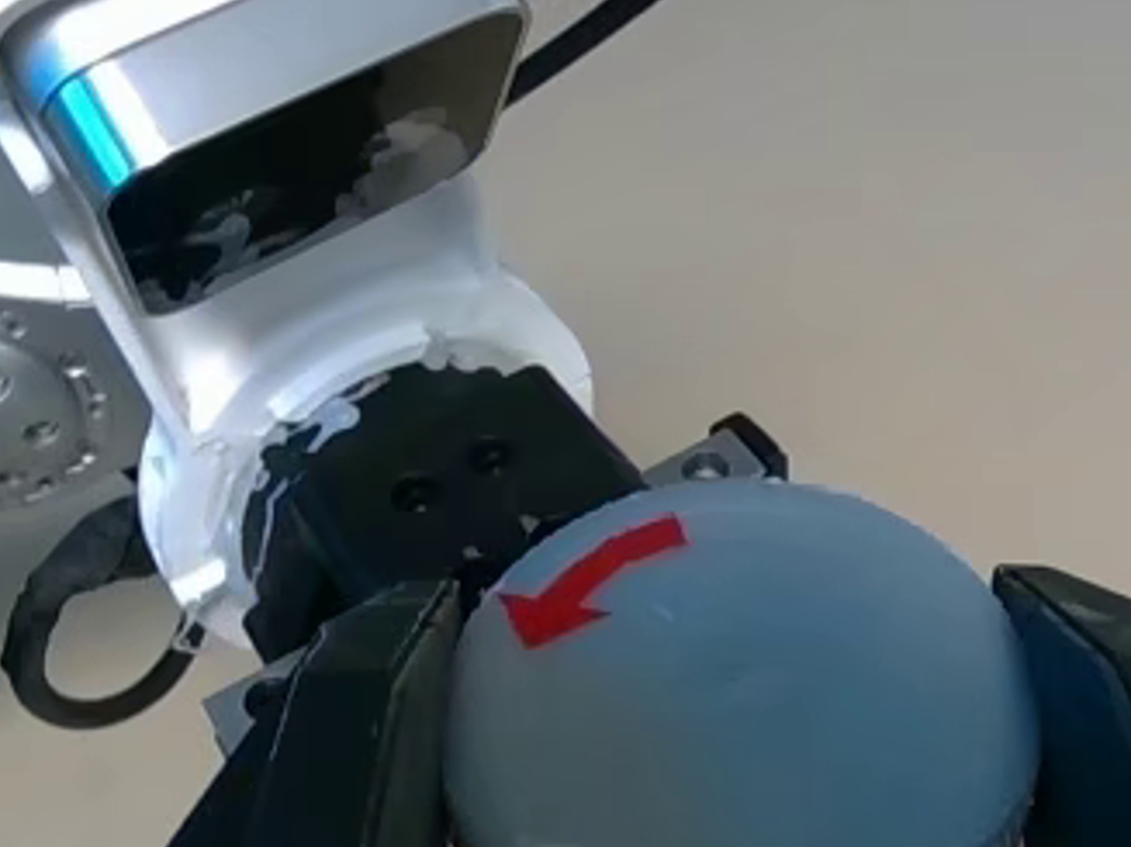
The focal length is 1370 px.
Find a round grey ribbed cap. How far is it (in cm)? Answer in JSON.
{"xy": [745, 731], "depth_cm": 11.2}
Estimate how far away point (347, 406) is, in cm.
17.6
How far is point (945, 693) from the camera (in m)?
0.112
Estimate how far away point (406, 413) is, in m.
0.174
